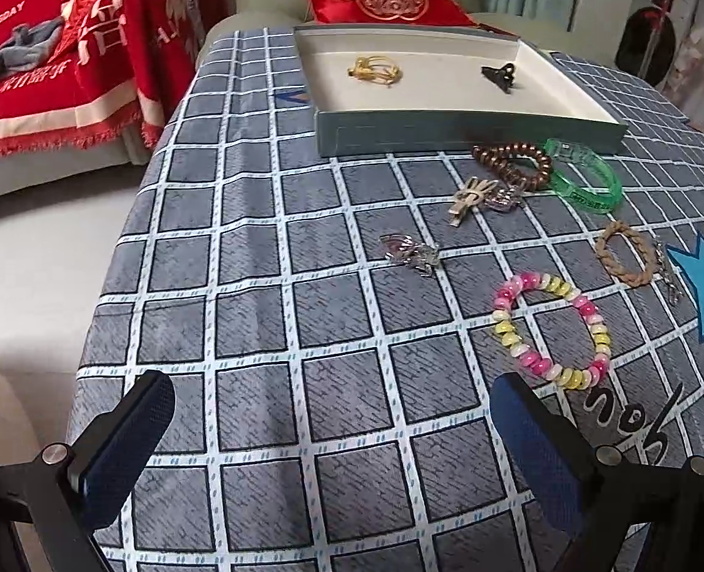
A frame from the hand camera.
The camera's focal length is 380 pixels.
<question>Say which is nearer to the lens: the spot at (x=646, y=279) or the spot at (x=187, y=568).</question>
<answer>the spot at (x=187, y=568)</answer>
<question>Find the depth of the spot at (x=473, y=299). (in cm)</question>
<answer>~18.5 cm</answer>
<question>Tell me which of the spot at (x=63, y=20) and the spot at (x=653, y=281) sits nearer to the lens.</question>
<answer>the spot at (x=653, y=281)</answer>
<question>is the spot at (x=186, y=564) further away than 20 cm from cam</question>
<answer>no</answer>
<question>From this vantage point, how far off is the spot at (x=153, y=30)? (in cm)</question>
<answer>~59.3 cm</answer>
<question>Say how far the spot at (x=653, y=281) is from the spot at (x=187, y=568). (in cm)</question>
<answer>~30.7 cm</answer>
